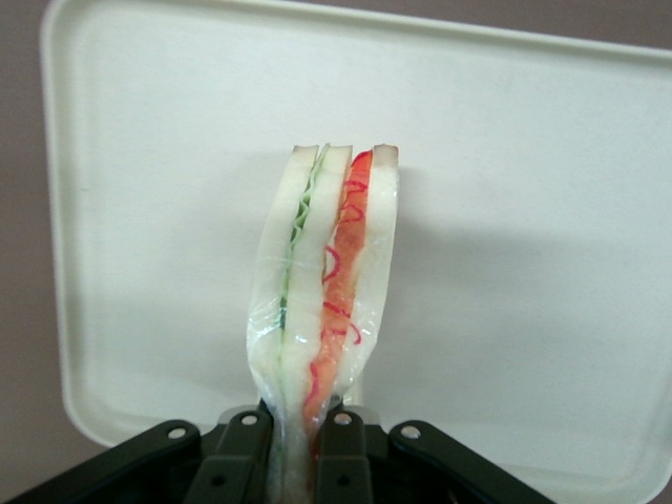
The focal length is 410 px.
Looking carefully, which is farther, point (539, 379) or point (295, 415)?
point (539, 379)

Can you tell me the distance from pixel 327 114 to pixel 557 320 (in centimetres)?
17.7

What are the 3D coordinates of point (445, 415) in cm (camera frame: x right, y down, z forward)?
(6.8, 10.0, 25.8)

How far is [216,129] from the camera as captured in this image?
0.718 feet

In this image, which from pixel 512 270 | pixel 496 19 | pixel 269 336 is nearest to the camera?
pixel 269 336

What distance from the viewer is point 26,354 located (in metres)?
0.260

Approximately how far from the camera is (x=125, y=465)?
96 millimetres

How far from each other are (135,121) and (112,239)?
7.0 centimetres

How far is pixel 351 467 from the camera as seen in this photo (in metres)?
0.090

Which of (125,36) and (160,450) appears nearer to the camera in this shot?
(160,450)

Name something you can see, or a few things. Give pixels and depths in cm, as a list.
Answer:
- tray (524, 210): 22.3 cm

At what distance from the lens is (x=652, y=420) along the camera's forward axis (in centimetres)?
25.4

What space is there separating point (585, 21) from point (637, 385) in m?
0.210

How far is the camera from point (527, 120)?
211 millimetres

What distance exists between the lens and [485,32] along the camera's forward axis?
0.202 metres

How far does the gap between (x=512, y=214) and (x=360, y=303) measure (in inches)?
5.15

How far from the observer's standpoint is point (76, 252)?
0.239 metres

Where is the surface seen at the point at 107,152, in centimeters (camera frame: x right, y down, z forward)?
(-12.8, -5.8, 22.4)
